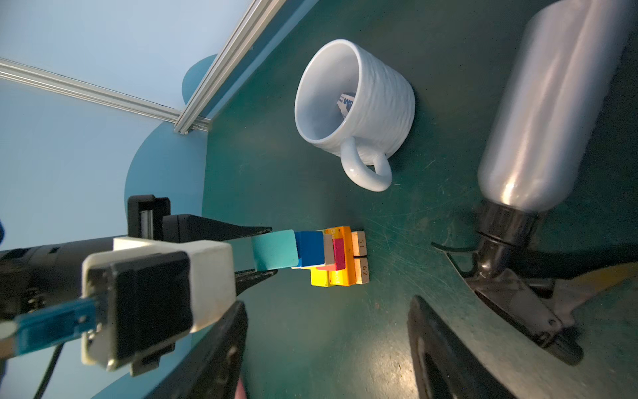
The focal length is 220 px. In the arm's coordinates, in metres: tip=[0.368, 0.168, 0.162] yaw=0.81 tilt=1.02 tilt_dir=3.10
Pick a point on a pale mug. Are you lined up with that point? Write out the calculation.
Pale mug: pixel (364, 137)
Spot straight below the gripper: (445, 272)
Offset right in the image ≈ -0.035 m
Offset up in the image ≈ 0.110 m
Image right, in the arm's axes = (cos(yaw), sin(yaw)) = (cos(0.81), sin(0.81)) = (0.689, 0.724)
Image up, in the arm's axes = (-sin(yaw), cos(yaw)) = (-0.724, 0.689)
Move = offset right × image right + offset up × image up = -0.035 × (0.689, 0.724) + 0.110 × (-0.724, 0.689) = (-0.104, 0.050) m
New position = tip + move = (0.368, 0.168) + (-0.104, 0.050) = (0.264, 0.218) m
Distance to move = √((-0.104)² + 0.050²) = 0.115 m
Lined up (within 0.02 m)? 0.115 ≥ 0.02, so no
